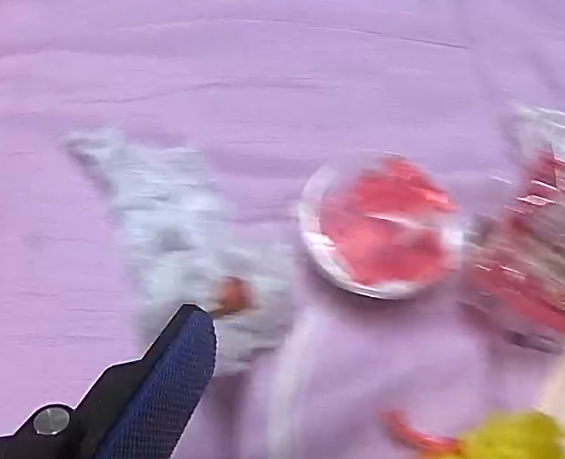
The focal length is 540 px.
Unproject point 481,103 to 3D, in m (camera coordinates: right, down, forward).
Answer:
(0.101, -0.065, 0.258)

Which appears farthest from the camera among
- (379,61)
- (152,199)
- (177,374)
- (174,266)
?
(379,61)

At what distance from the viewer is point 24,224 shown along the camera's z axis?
0.21m

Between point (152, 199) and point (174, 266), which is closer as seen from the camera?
point (174, 266)

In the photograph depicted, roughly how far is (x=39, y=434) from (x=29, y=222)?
15.4 cm

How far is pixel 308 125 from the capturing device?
24.4cm

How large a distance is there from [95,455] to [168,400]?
2.6cm

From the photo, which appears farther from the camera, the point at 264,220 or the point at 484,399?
the point at 264,220

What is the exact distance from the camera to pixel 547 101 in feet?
0.86

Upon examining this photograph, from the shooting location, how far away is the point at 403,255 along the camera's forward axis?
0.19 meters

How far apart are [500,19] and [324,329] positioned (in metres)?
0.22

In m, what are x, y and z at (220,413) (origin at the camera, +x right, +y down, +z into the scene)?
(-0.025, 0.065, 0.186)

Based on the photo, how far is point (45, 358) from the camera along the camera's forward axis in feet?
0.62

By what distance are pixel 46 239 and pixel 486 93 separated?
0.741 feet

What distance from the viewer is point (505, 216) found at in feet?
0.58

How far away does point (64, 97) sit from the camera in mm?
245

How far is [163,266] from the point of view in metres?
0.17

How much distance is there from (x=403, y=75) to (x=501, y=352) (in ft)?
0.48

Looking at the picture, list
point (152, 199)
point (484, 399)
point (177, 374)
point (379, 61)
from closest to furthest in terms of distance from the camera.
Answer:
point (177, 374)
point (484, 399)
point (152, 199)
point (379, 61)

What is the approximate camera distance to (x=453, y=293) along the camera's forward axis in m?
0.21

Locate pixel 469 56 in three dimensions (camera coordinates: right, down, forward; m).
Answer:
(0.102, -0.096, 0.274)

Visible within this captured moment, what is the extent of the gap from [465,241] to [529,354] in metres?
0.06
